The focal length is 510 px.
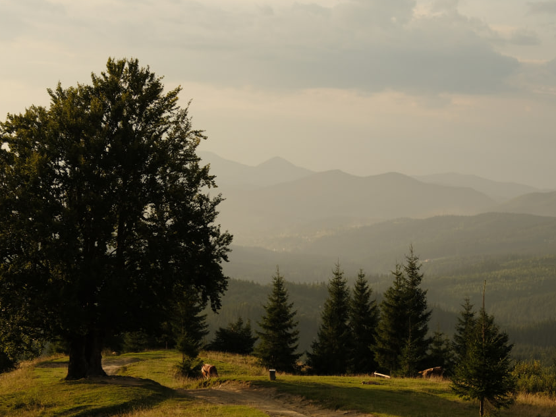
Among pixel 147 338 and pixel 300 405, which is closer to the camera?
pixel 300 405

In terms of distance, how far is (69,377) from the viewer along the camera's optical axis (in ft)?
108

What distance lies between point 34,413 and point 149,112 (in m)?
19.2

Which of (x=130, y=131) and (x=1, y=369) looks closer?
(x=130, y=131)

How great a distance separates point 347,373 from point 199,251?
1068 inches

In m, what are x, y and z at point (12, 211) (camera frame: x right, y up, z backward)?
(-15.55, -0.18, -30.22)

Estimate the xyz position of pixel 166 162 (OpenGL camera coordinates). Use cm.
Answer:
(-708, 292, -3300)

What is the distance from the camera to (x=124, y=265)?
32.8 metres

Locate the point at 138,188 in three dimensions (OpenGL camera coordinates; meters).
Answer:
(-8.89, 1.28, -32.92)

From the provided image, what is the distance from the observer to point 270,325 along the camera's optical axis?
55951 mm

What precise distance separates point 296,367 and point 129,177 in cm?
3350

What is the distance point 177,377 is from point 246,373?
206 inches

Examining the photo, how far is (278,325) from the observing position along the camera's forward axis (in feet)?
184

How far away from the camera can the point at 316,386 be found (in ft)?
108

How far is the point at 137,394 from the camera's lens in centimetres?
2791

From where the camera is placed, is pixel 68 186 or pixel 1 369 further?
pixel 1 369

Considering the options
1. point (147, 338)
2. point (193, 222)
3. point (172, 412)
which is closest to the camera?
point (172, 412)

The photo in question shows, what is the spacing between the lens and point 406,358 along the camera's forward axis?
51.6 m

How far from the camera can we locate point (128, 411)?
81.3 ft

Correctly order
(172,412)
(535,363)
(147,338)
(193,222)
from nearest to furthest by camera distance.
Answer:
(172,412) → (193,222) → (535,363) → (147,338)

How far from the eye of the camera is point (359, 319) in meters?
64.0

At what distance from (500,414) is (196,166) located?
924 inches

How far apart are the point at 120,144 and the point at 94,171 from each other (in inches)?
93.2
